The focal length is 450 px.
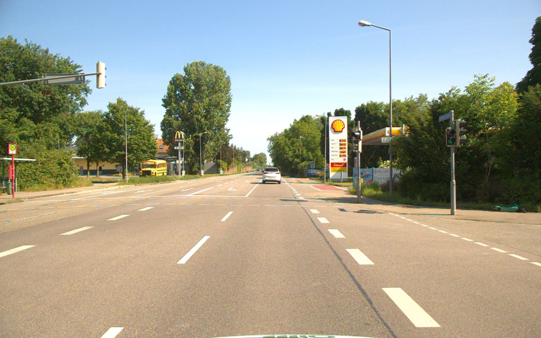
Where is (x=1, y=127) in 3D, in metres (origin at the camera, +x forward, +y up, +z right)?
(37.17, 3.00, -22.34)

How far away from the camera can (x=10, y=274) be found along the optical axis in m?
6.45

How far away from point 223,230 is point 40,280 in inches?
219

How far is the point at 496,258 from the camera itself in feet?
25.2

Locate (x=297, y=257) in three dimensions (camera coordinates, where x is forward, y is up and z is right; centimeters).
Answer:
(788, -151, 39)

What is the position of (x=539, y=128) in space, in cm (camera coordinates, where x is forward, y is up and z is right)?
(1810, 142, 1053)

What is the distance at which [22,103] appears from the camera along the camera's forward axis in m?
44.6

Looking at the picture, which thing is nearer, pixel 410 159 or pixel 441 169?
pixel 441 169

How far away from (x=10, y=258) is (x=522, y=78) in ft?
87.3

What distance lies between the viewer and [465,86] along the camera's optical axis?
2020 cm

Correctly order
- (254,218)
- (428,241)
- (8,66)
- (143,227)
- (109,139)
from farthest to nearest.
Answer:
1. (109,139)
2. (8,66)
3. (254,218)
4. (143,227)
5. (428,241)

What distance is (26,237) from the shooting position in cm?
1011

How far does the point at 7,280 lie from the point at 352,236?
6.82 meters

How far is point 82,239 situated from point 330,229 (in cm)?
581

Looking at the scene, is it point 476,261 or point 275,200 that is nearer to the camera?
point 476,261

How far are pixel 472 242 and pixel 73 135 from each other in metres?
54.2

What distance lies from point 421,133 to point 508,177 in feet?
13.7

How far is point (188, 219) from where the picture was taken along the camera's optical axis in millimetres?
13444

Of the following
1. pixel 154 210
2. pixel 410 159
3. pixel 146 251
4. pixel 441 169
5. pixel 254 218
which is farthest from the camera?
pixel 410 159

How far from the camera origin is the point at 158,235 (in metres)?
10.3

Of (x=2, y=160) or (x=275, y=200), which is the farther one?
(x=2, y=160)

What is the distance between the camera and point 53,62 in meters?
48.0

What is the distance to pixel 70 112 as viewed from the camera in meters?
51.0
